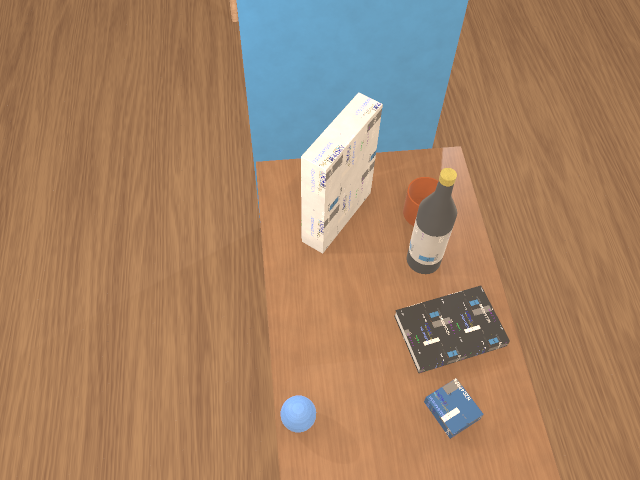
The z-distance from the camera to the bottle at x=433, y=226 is 1.26 meters.
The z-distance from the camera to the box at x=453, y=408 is 1.22 meters.
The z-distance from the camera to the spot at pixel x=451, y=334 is 1.31 meters.
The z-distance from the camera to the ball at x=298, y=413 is 1.18 meters.
